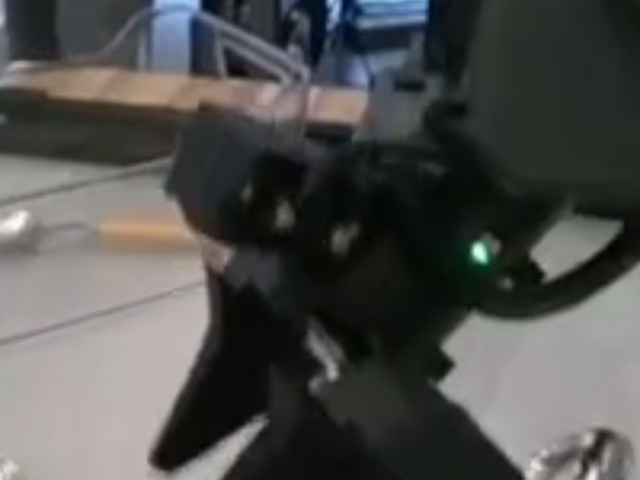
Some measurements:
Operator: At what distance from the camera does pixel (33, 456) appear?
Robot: 439 mm
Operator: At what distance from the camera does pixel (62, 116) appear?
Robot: 740 mm
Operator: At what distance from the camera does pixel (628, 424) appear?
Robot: 482 mm
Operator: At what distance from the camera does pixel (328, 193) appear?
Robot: 297 mm
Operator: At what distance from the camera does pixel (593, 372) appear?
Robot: 515 mm
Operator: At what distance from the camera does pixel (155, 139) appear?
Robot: 725 mm
